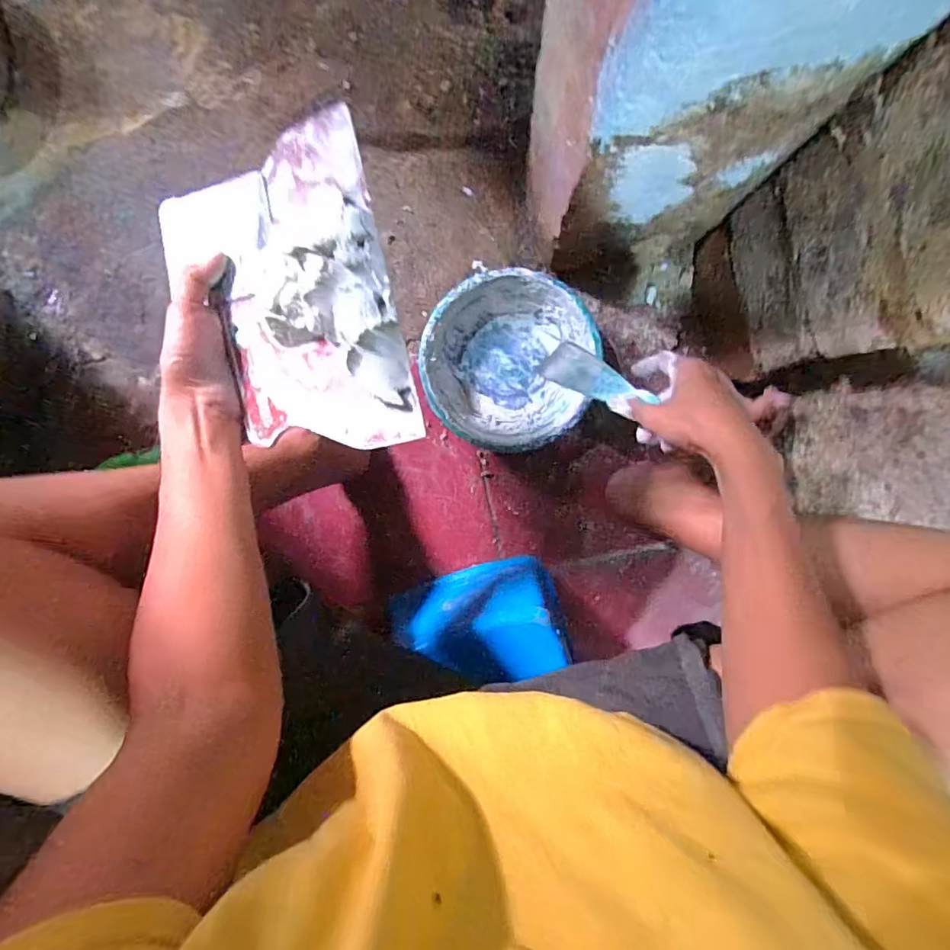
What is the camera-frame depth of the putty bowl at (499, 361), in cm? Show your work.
Edge pixels: (417, 357), (604, 357)
True size across the line of sight ≈ 22.1 cm
Apparent size = 604 − 417 = 187 px
Focal length ≈ 540 px
Depth = focal length × true size ÷ apparent size = 540 × 22.1 ÷ 187 = 63.8 cm
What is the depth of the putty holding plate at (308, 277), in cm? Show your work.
Edge pixels: (288, 129), (365, 451)
True size across the line of sight ≈ 23.2 cm
Apparent size = √((365 − 288)² + (451 − 129)²) = 331 px
Depth = focal length × true size ÷ apparent size = 540 × 23.2 ÷ 331 = 37.8 cm
